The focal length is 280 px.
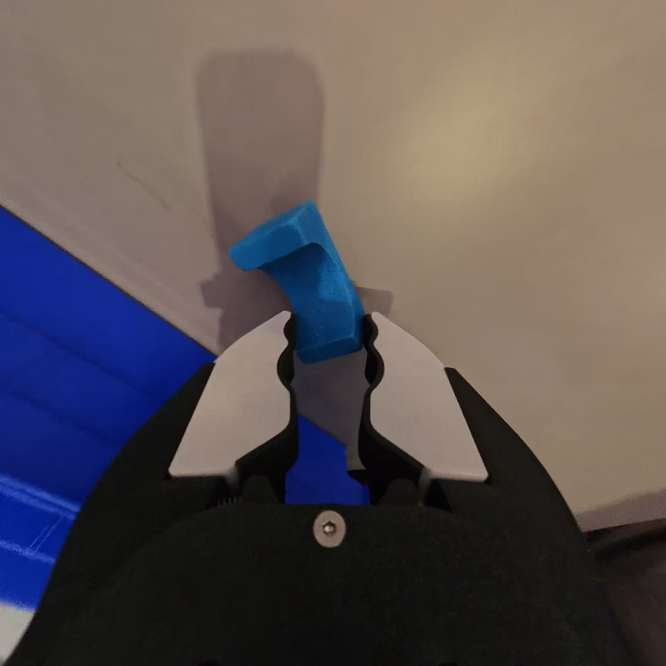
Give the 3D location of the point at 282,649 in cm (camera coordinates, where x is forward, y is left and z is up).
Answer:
(3.7, 0.7, -4.2)

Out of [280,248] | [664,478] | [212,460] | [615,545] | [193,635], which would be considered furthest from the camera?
[615,545]

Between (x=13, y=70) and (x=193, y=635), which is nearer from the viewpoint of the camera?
(x=193, y=635)

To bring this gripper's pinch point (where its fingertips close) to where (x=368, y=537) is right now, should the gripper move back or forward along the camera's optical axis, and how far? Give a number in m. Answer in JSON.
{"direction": "back", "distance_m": 0.096}

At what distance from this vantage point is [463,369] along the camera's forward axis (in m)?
0.174

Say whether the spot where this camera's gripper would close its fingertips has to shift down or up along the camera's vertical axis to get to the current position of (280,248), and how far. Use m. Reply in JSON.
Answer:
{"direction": "up", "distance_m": 0.022}

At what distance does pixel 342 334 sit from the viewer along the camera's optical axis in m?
0.129

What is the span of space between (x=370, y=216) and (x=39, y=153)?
156mm

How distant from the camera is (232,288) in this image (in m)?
0.158

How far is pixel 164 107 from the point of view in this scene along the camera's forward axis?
0.115 meters

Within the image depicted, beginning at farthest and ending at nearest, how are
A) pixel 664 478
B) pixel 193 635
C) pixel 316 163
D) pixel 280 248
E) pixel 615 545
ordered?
1. pixel 615 545
2. pixel 664 478
3. pixel 316 163
4. pixel 280 248
5. pixel 193 635

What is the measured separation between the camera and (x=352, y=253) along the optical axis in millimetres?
140

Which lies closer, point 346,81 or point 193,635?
point 193,635

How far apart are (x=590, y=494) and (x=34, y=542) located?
1.425 feet

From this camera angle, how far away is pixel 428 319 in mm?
157

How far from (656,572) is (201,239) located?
505 millimetres

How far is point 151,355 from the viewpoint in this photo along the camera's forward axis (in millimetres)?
149

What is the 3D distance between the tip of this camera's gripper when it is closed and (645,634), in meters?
0.431

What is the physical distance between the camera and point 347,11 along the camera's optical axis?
0.310 ft

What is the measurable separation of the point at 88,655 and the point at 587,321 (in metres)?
0.206

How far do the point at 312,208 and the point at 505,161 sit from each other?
80 millimetres

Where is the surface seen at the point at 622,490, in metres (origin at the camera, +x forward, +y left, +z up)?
(0.223, -0.231, -0.126)

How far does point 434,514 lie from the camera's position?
2.04 inches

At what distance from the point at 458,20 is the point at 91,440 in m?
0.197

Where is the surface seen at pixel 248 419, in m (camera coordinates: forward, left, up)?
(0.074, 0.022, -0.023)

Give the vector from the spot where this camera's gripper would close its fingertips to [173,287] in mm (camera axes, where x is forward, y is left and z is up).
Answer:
(17, 91, 19)

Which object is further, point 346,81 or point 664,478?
point 664,478
